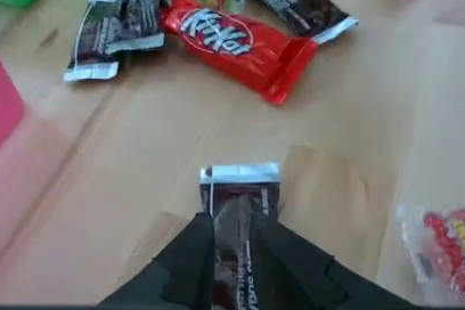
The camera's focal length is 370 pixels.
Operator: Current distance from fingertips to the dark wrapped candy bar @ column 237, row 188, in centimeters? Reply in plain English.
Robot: 3.5cm, roughly.
